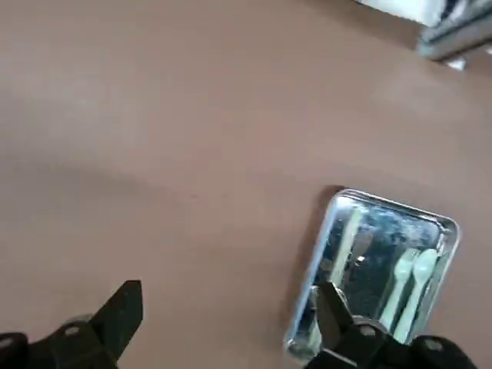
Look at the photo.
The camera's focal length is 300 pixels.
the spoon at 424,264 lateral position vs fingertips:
27.4 cm right
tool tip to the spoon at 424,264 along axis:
28.9 cm
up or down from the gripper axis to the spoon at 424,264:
down
